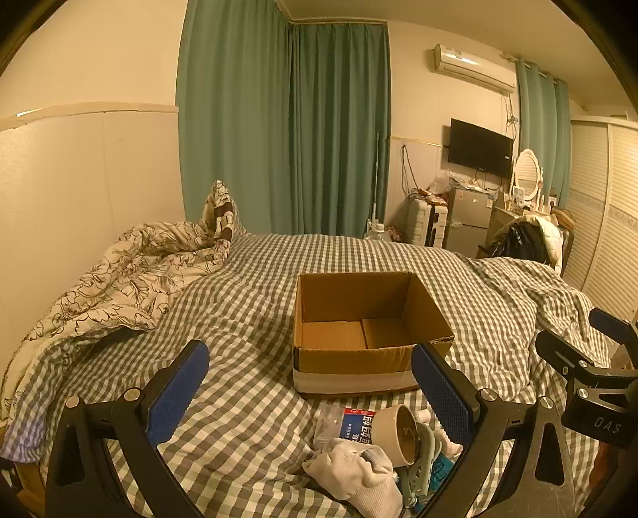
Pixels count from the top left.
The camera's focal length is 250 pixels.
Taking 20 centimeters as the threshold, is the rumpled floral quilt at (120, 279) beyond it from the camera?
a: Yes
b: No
a
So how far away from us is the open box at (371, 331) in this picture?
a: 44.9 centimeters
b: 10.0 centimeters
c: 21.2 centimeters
a
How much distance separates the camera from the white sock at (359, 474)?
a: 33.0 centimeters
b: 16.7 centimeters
b
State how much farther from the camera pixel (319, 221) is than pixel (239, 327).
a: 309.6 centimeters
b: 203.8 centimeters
b
